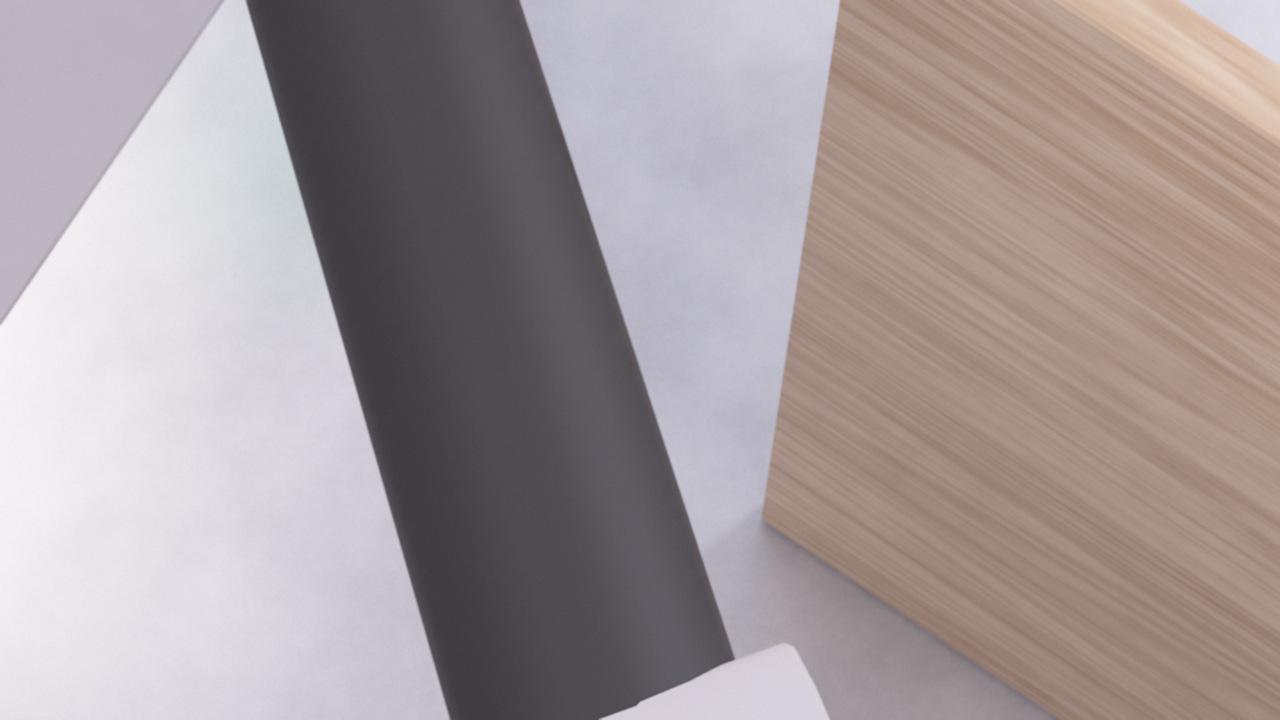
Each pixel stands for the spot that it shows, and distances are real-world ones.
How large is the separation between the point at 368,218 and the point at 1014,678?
659mm

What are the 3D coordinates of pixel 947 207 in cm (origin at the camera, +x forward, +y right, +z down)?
(111.0, 7.2, -3.6)

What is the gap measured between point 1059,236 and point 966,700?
0.520 metres

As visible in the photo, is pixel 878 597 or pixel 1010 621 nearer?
pixel 1010 621

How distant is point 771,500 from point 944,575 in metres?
0.086

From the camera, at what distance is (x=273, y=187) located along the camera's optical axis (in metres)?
1.613

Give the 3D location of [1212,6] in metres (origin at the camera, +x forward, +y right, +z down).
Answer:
(1.628, 0.196, -0.121)

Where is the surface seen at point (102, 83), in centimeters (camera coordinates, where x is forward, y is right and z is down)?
(233.6, -26.4, -13.6)

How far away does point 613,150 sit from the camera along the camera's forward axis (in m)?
1.616

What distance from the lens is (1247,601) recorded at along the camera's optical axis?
1267mm

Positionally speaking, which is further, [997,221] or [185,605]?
[185,605]

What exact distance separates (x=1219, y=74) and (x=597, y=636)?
17.1cm

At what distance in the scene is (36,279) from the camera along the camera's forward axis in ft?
5.266

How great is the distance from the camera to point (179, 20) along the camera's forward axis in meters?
2.343

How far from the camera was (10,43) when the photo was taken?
7.677 feet

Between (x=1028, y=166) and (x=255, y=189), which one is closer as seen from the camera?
(x=1028, y=166)

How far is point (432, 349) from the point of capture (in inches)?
35.97

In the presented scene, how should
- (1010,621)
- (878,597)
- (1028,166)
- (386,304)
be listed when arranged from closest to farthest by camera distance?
(386,304), (1028,166), (1010,621), (878,597)

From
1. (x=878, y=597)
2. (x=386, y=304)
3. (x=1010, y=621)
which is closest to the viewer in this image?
(x=386, y=304)

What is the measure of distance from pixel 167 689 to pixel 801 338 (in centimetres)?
34.5

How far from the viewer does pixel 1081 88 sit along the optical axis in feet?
3.183

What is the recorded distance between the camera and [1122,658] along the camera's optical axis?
1426mm
